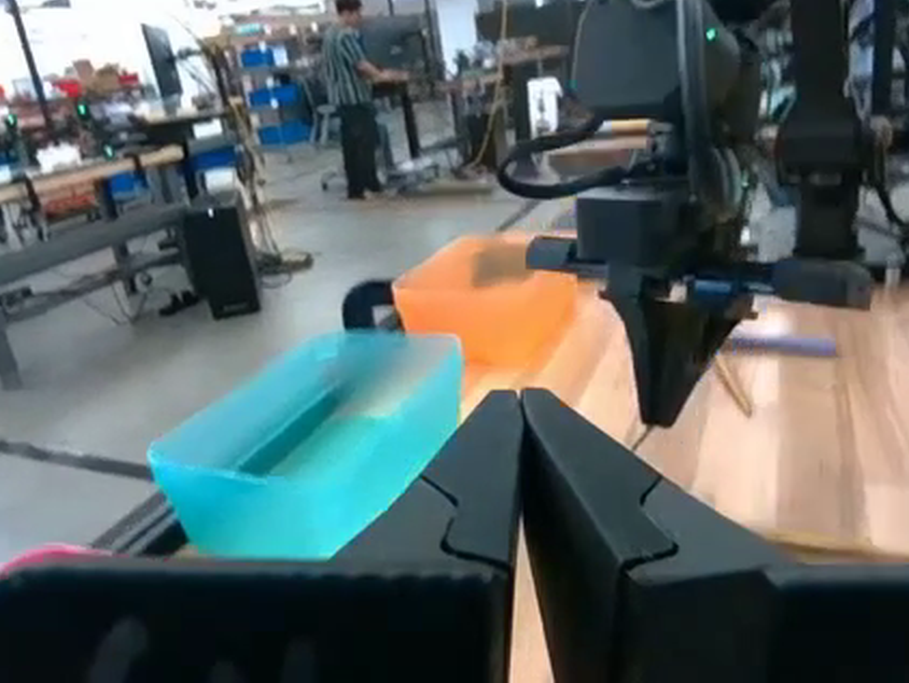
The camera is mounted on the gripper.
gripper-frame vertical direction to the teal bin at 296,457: down
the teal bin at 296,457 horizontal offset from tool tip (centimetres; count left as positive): 12.6
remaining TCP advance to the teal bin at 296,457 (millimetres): 322
